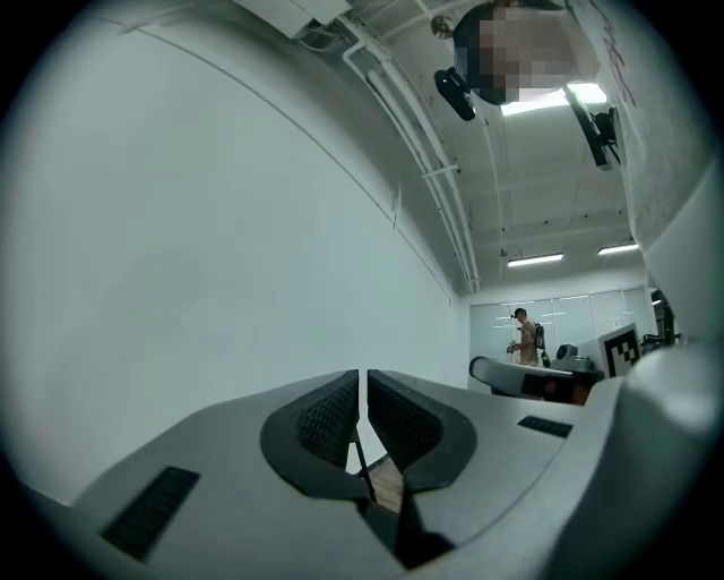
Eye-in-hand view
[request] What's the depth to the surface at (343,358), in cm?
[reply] 85.9 cm
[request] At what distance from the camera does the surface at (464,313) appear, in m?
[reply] 3.822 m
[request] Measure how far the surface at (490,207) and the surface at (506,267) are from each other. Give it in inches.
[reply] 70.8 in
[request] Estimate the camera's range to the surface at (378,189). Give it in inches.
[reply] 51.9 in
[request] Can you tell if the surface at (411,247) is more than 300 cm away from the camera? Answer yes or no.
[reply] no
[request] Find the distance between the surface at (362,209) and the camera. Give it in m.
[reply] 1.117 m
